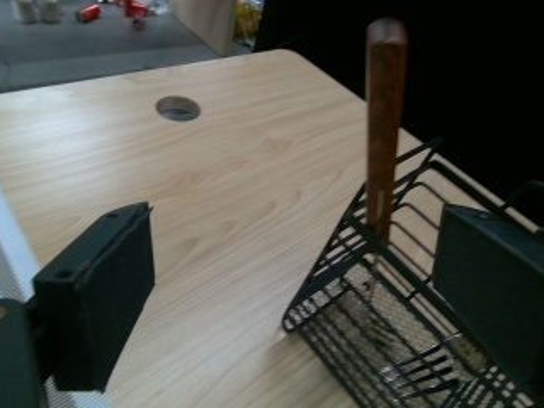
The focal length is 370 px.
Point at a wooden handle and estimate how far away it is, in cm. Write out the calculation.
Location: (385, 31)
Edge pixels: (367, 128), (399, 130)
Span in the image = √((399 − 367)² + (130 − 128)²) = 32 px
Actual span ≈ 1.0 cm
Depth = focal length × actual span / span in the image = 370 × 1.0 / 32 = 11.6 cm
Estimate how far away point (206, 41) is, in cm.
203.7
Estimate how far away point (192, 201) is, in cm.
32.0
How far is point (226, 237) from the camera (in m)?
0.301
